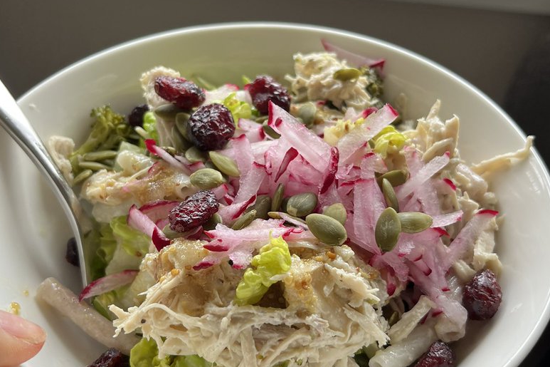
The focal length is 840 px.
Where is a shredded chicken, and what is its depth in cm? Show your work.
Position in the image: (262, 329)
Edges: (111, 309), (385, 327)
Apparent size = sqrt((385 - 111)^2 + (327 - 309)^2) = 275 px
Real size ≈ 7.3 cm
Distance = focal length * real size / apparent size = 840 * 7.3 / 275 = 22.3 cm
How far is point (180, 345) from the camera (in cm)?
22.3
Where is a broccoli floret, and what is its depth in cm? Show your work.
Position in the image: (102, 135)
Edges: (71, 164), (123, 115)
Apparent size = sqrt((123 - 71)^2 + (164 - 115)^2) = 71 px
Real size ≈ 2.4 cm
Distance = focal length * real size / apparent size = 840 * 2.4 / 71 = 28.4 cm
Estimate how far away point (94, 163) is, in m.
0.276
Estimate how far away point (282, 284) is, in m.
0.219
